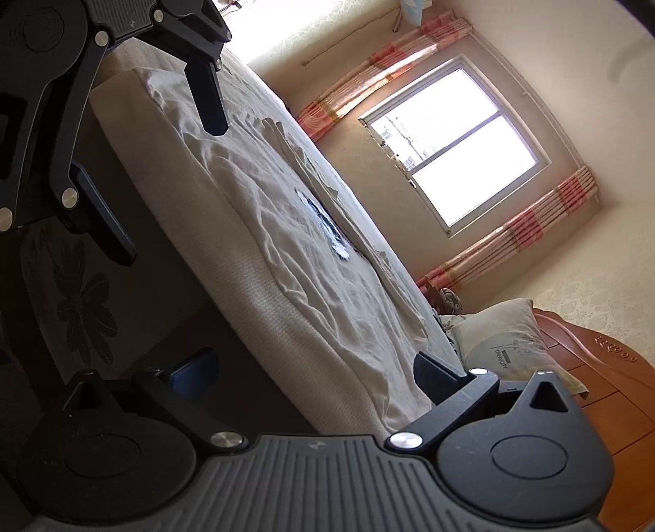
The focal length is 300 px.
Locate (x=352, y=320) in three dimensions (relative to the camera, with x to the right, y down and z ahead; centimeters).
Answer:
(2.6, 2.9, 22.1)

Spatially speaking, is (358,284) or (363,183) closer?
(358,284)

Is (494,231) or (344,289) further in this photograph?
(494,231)

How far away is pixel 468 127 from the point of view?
244.2 centimetres

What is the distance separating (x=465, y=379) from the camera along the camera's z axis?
0.092 metres

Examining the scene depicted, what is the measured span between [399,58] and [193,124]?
298.1 centimetres

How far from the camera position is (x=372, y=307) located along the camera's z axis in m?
0.314

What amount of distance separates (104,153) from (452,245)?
2.798 m

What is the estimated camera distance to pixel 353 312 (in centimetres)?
24.3

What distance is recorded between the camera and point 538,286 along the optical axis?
196.6cm

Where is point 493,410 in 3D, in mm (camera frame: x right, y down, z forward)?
(52, 38, 73)

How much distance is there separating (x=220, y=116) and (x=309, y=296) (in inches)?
4.95

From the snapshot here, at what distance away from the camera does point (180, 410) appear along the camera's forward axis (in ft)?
0.215

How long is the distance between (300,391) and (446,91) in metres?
3.280

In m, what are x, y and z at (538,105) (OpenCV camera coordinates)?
(2.182, -1.732, 2.021)

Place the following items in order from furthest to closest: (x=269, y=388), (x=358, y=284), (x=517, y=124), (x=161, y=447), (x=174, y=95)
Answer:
(x=517, y=124) > (x=358, y=284) > (x=174, y=95) > (x=269, y=388) > (x=161, y=447)

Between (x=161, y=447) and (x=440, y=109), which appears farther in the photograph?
(x=440, y=109)

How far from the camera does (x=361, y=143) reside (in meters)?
2.640

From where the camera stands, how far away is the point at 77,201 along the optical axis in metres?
0.074

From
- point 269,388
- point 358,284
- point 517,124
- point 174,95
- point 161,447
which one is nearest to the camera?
point 161,447

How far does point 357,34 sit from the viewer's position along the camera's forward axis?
7.229ft

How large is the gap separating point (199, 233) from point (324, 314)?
0.092m

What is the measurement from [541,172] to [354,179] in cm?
189.9
